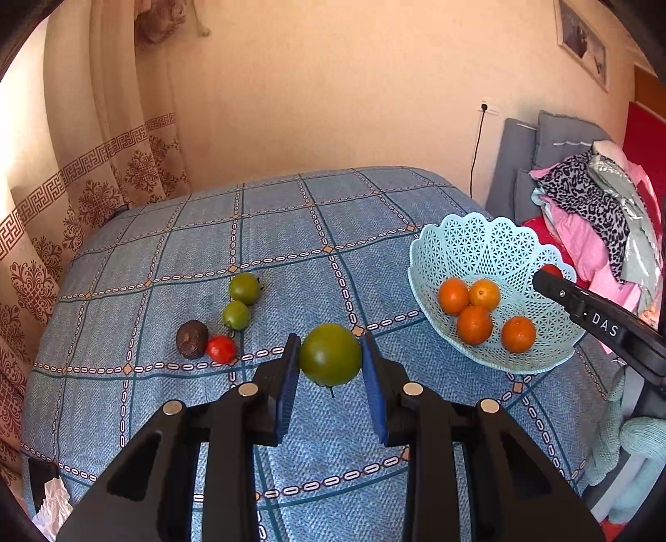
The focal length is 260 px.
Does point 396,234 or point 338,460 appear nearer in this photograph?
point 338,460

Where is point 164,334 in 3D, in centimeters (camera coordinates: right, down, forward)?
(-18.0, 6.4, 23.1)

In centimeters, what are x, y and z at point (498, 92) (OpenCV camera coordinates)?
(93.7, -102.0, 91.5)

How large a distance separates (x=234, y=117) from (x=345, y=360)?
1136mm

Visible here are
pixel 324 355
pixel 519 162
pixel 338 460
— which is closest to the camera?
pixel 324 355

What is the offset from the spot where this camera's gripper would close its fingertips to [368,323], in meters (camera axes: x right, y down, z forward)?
(0.039, 0.014, 0.127)

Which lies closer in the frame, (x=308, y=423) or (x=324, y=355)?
(x=324, y=355)

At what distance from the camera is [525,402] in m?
0.170

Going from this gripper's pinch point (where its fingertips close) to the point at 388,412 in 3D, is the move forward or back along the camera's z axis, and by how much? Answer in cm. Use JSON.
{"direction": "back", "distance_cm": 6.3}

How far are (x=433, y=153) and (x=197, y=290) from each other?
51.44 inches

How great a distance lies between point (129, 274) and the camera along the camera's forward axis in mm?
296

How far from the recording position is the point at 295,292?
288mm

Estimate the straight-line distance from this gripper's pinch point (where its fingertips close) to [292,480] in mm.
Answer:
125

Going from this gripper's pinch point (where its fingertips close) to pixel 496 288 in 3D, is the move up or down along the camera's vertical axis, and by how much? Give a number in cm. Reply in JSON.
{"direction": "up", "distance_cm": 2.1}

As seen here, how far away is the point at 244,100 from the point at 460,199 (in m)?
0.942

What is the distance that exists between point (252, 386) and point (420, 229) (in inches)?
13.54

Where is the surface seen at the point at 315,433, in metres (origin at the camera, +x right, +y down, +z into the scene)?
(-0.012, 0.127, 0.179)

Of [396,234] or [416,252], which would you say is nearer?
[416,252]

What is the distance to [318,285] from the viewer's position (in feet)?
0.972

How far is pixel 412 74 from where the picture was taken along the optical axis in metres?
0.863

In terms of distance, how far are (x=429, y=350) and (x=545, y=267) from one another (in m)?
0.137

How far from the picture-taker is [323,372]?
4.13 inches

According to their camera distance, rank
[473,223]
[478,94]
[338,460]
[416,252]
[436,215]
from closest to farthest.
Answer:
1. [338,460]
2. [416,252]
3. [473,223]
4. [436,215]
5. [478,94]

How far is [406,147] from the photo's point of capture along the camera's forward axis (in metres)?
1.126

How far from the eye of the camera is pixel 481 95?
0.937m

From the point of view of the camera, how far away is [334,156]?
110.7 centimetres
